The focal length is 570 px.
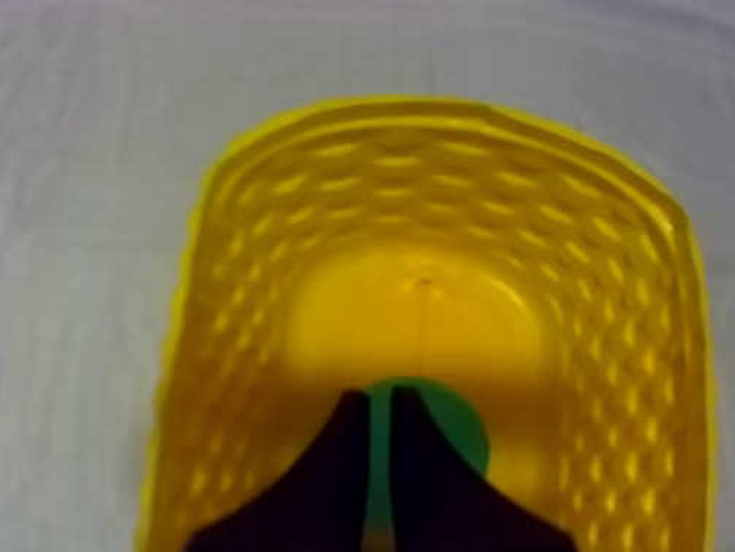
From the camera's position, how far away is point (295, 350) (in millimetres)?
264

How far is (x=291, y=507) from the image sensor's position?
73mm

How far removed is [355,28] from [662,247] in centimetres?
24.0

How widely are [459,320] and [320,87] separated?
0.524 feet

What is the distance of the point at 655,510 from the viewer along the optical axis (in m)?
0.18

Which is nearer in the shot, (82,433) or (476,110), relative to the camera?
(476,110)

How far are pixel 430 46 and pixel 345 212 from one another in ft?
0.53

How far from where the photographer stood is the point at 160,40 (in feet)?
1.08

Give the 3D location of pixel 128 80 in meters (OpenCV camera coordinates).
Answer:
(-0.149, -0.121, 0.317)

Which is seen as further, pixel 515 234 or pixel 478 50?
pixel 478 50

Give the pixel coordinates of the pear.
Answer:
(456, 427)

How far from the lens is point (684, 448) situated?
0.575ft

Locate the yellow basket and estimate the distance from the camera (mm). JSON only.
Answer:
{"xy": [245, 338], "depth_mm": 221}

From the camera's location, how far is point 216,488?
0.19 meters

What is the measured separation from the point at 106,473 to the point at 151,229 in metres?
0.12

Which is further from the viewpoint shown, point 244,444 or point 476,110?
point 244,444

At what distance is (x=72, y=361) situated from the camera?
255 mm

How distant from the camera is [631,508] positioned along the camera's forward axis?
0.19m

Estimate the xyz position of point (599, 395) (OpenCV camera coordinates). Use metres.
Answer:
(0.101, 0.053, 0.232)
